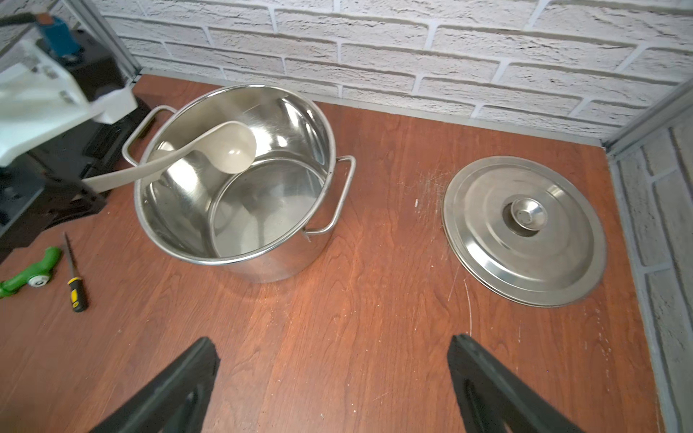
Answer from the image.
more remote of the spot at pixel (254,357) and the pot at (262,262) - The spot at pixel (254,357).
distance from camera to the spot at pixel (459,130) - 53.0 centimetres.
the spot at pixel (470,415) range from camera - 8.8 centimetres.
